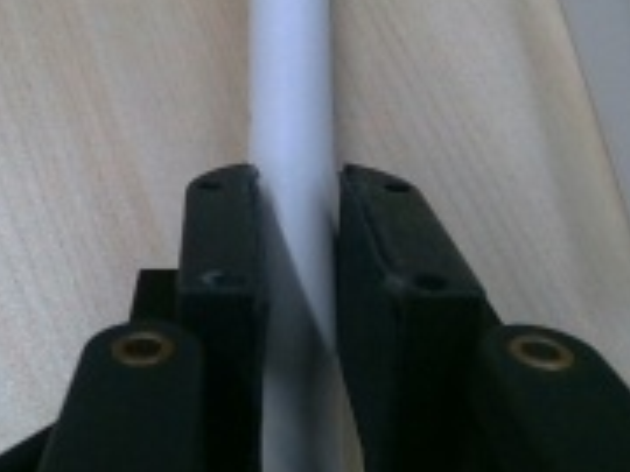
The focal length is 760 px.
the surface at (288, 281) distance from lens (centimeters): 9
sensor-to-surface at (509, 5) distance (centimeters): 14
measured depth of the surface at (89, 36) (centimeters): 13
